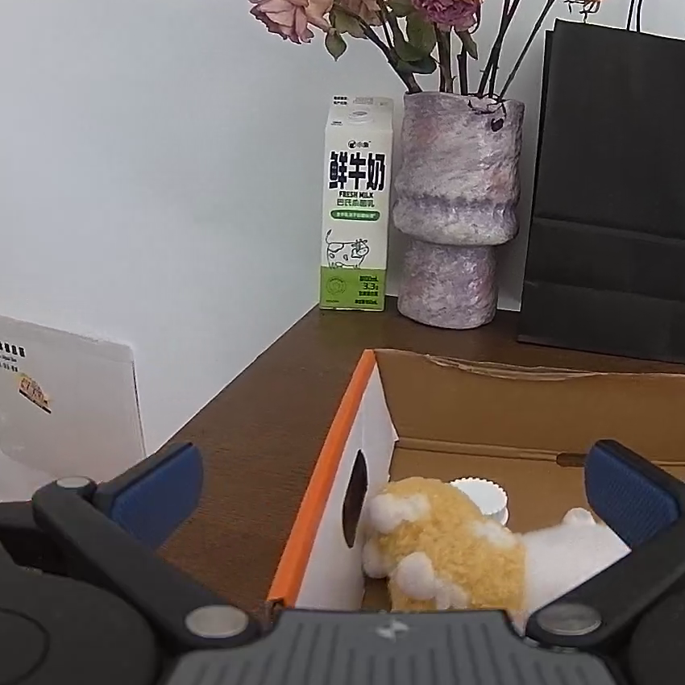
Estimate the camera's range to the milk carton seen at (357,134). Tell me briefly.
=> Close to 62.2 centimetres.
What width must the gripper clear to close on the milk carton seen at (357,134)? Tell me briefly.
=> About 7.1 centimetres across.
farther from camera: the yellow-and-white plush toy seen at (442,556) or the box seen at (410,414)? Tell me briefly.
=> The box.
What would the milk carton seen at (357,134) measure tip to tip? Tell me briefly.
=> I'd put the milk carton seen at (357,134) at 23.2 centimetres.
